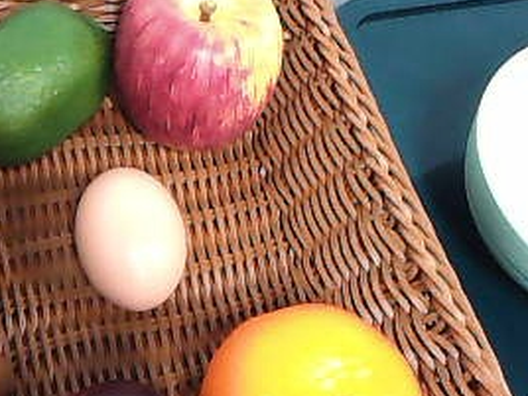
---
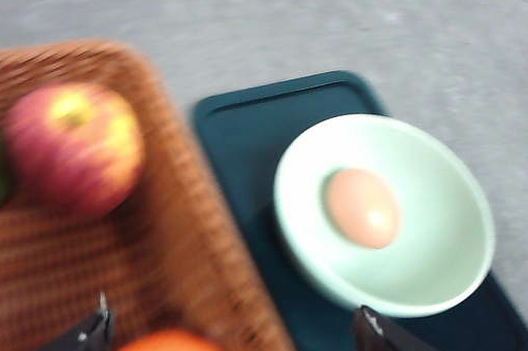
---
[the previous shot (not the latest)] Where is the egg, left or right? left
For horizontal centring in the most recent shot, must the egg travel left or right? left
